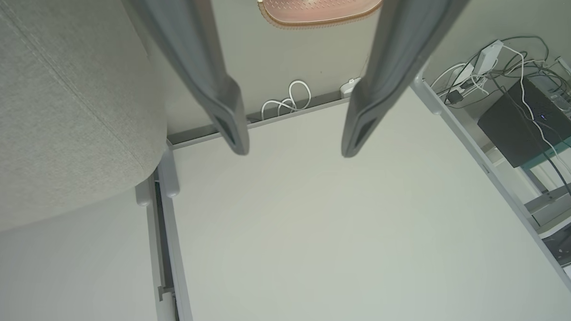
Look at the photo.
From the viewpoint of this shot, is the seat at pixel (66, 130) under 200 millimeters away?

no

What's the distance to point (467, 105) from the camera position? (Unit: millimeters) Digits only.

1551

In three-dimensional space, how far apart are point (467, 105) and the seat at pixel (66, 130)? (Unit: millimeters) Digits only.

2016

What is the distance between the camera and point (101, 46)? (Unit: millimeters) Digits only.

264

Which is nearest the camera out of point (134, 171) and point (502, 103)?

point (134, 171)

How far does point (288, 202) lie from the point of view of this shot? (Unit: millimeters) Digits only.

684

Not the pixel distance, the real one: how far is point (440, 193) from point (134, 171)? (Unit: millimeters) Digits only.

798

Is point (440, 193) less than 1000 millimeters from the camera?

yes

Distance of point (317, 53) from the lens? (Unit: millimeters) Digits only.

738

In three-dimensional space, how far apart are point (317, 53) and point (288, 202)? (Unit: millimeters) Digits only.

474

